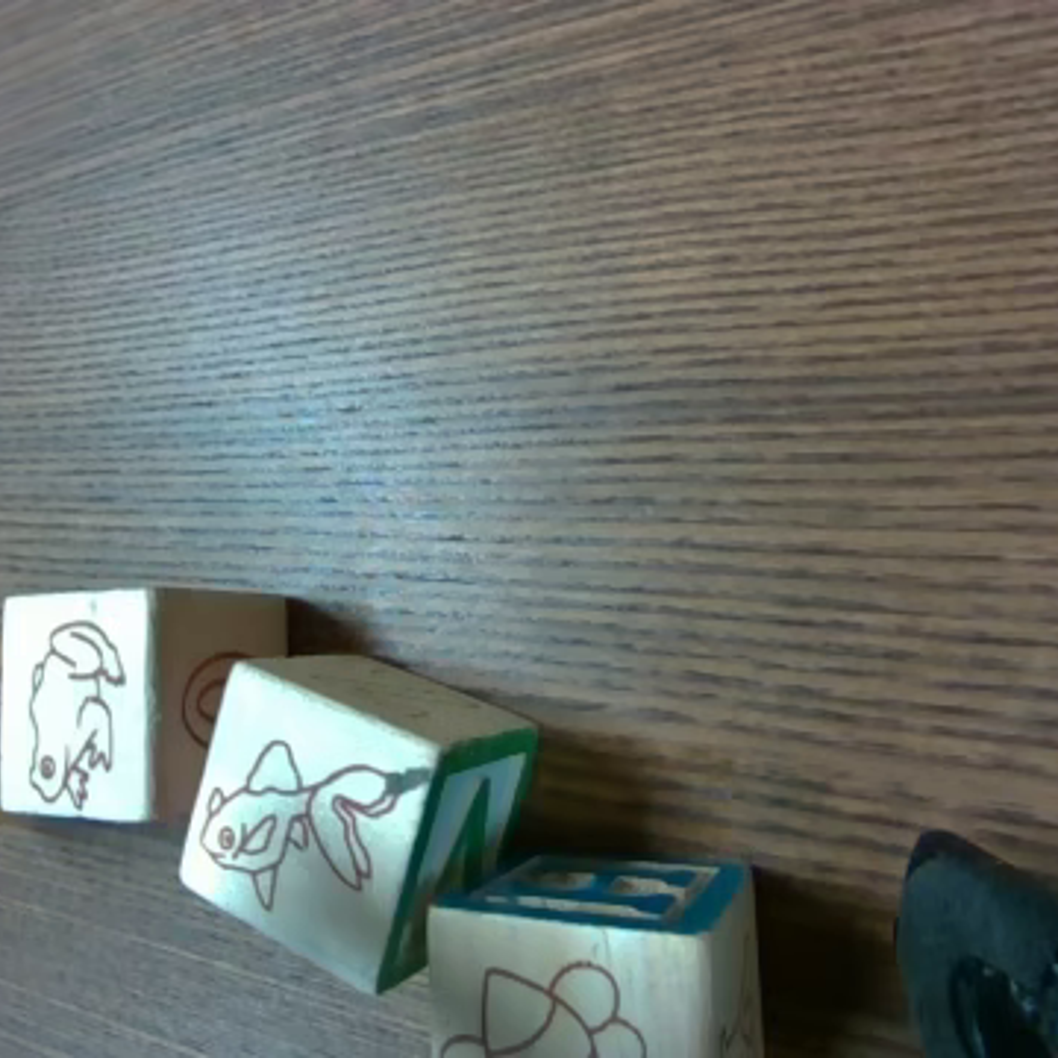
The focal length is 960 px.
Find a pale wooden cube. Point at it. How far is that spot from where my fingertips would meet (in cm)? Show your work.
Where the fingertips would meet: pixel (437, 877), depth ≈ 9.5 cm
Pale wooden cube: pixel (119, 656), depth ≈ 12.4 cm
Forward = object depth - fingertip depth = 12.4 - 9.5 = 2.9 cm
Right of the fingertips ≈ -4.2 cm
Down from the fingertips ≈ -1.8 cm
Total distance = √(forward² + right² + down²) = √(2.9² + (-4.2)² + (-1.8)²) = 5.4 cm
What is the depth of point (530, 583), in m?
0.131
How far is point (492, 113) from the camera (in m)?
0.141
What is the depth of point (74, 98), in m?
0.185
